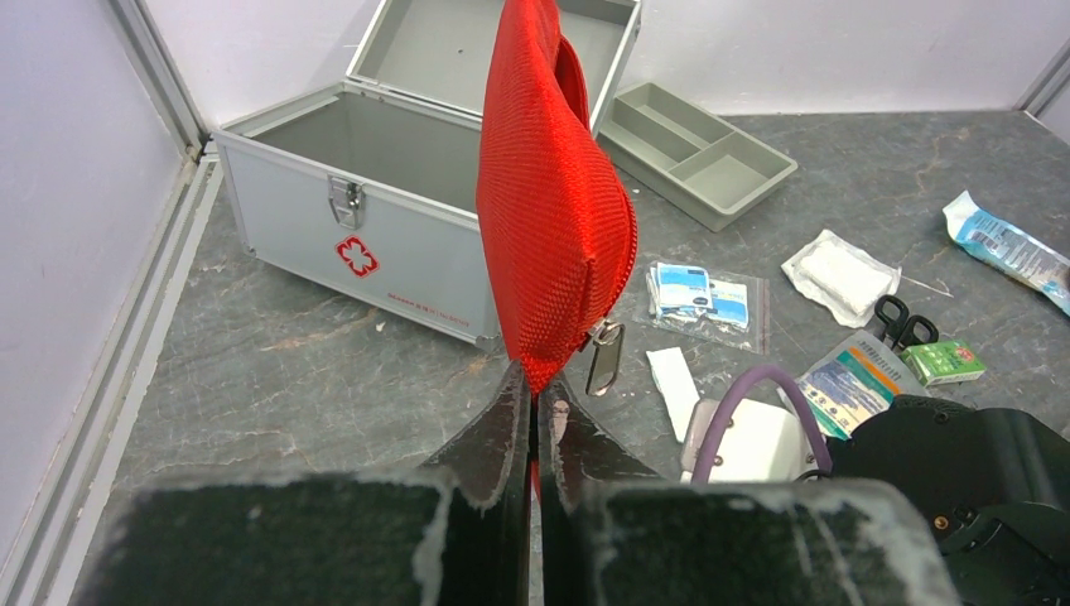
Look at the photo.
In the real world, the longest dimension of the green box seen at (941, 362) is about 6.2 centimeters.
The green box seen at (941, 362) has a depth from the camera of 47.4 centimeters.
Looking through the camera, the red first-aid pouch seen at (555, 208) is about 10.8 centimeters away.
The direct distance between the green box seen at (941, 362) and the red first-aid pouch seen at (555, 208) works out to 50.9 centimeters.
